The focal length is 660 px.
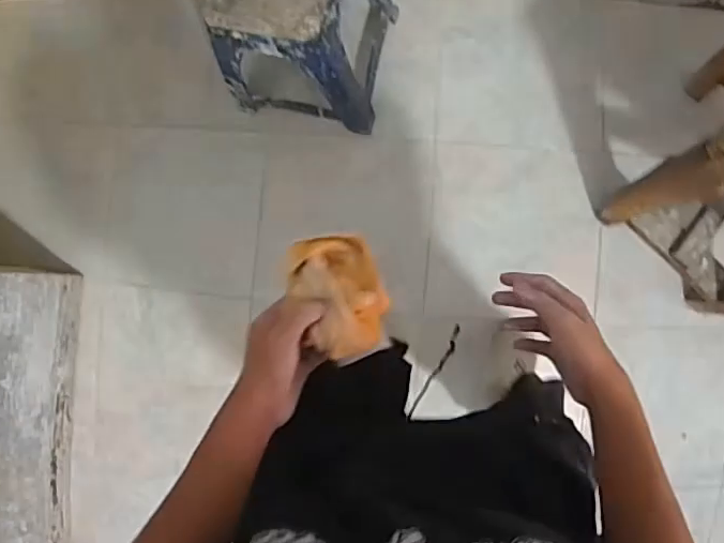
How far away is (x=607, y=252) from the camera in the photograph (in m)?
1.425

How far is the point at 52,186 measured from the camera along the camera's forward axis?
157.4 centimetres

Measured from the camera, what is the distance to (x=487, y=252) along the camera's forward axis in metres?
1.451

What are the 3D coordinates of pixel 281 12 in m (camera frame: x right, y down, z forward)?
(-0.135, -0.434, 1.047)

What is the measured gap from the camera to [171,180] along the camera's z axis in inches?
60.82

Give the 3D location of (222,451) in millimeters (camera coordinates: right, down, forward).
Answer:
(-122, 164, 568)

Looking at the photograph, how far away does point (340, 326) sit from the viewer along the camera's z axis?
0.594m

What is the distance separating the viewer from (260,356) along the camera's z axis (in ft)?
1.992

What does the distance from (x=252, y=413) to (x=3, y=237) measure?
136.1cm

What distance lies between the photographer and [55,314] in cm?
145.5

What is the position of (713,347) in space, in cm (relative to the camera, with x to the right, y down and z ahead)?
(81.7, 20.4, 138.1)

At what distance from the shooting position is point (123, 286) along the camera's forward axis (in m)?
1.534

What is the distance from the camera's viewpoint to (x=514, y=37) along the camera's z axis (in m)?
1.477
